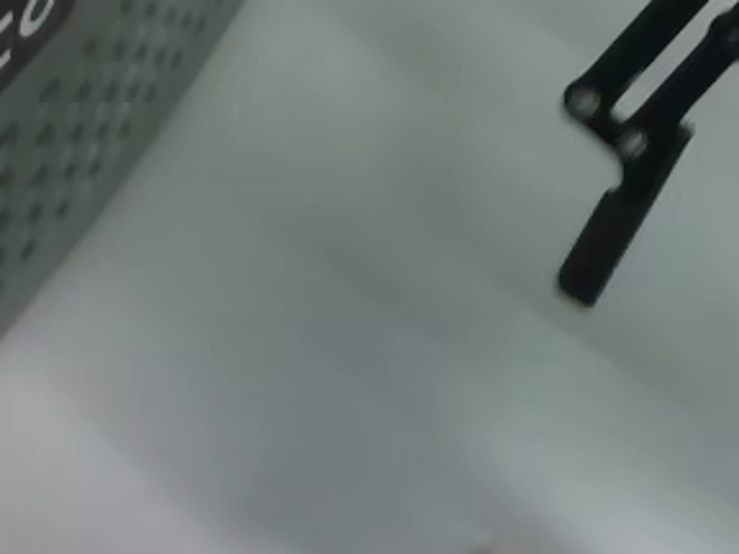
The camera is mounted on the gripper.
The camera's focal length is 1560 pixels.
Relative to the camera, the spot at <568, 360> sits at a depth of 320 millimetres.
The camera sees the spot at <532, 155> at a depth of 349 millimetres.
The spot at <717, 421> lies at roughly 323 millimetres from the camera.
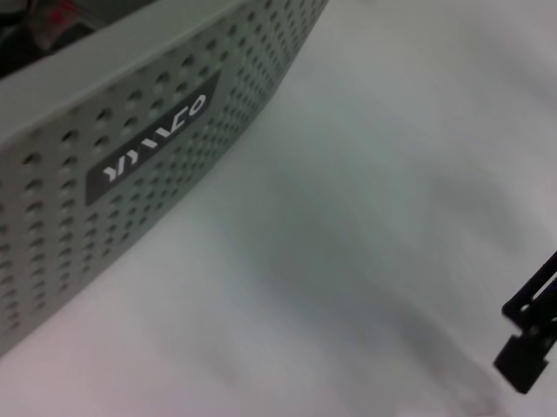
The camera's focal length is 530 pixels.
Relative to the camera, the spot at <149, 35> sits at a depth of 109 millimetres.
The camera sees the spot at <544, 201> at a depth of 385 millimetres.
The spot at <364, 264> lies at roughly 298 millimetres from the camera.
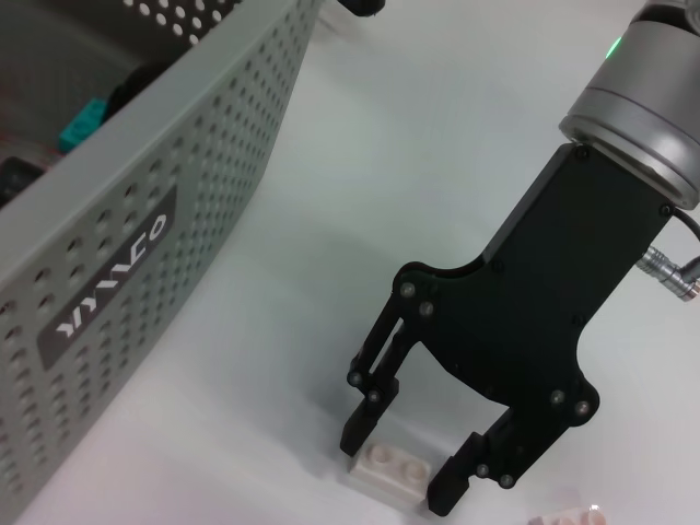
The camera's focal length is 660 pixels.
Relative to the camera, the spot at <503, 391> sits at a depth of 219 millimetres.
The camera sees the spot at <523, 251> at a depth of 202 millimetres.
The spot at <37, 216> lies at roughly 119 millimetres from the camera.
